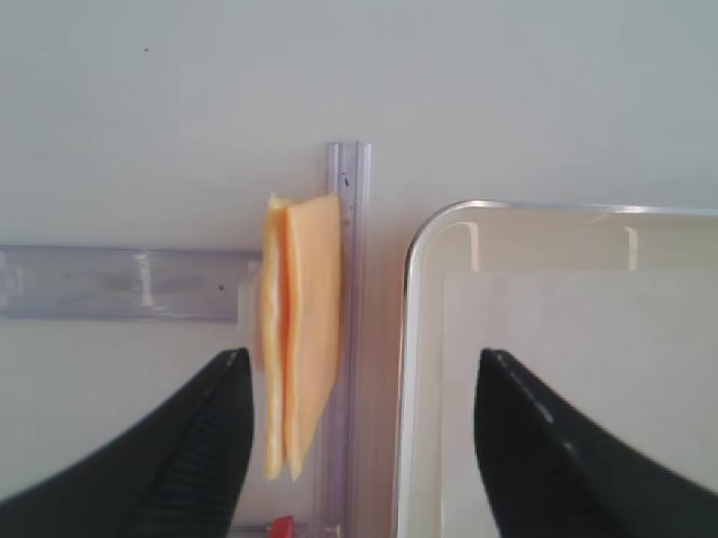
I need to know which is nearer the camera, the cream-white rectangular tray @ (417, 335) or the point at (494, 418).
the point at (494, 418)

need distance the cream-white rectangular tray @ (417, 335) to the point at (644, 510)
about 0.199 m

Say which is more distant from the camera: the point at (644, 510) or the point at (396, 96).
the point at (396, 96)

